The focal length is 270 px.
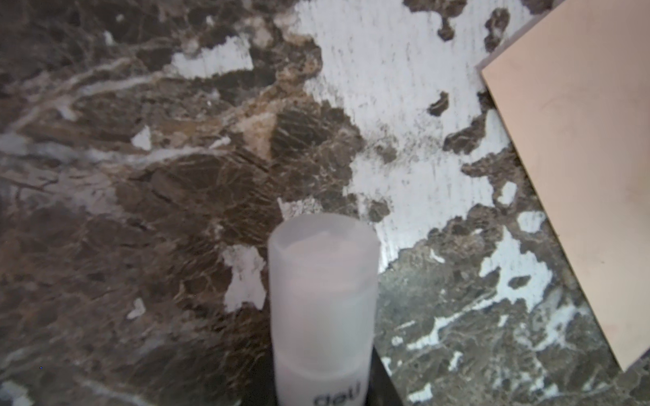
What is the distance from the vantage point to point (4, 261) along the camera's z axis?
3.12 inches

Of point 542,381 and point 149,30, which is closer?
point 149,30

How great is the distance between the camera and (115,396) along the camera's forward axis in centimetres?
9.3

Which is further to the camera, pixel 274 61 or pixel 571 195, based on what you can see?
pixel 571 195

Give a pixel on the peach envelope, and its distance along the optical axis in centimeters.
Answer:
(591, 167), 11.5 centimeters

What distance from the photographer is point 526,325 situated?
0.407ft

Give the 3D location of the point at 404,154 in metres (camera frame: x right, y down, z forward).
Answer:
(0.029, -0.017, 0.099)

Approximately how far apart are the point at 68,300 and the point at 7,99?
0.191ft

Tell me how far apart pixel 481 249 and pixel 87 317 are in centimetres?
14.5

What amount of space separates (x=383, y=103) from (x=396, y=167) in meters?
0.022

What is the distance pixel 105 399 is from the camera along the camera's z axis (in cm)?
9.2

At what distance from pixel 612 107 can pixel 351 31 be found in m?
0.112

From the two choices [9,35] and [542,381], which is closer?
[9,35]

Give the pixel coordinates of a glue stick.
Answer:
[322,292]

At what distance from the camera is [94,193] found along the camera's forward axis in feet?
0.267

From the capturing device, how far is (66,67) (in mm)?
75

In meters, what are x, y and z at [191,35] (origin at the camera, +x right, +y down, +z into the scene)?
(-0.040, -0.047, 0.080)

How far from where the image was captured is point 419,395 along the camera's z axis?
0.118 m

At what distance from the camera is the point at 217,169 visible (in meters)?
0.087
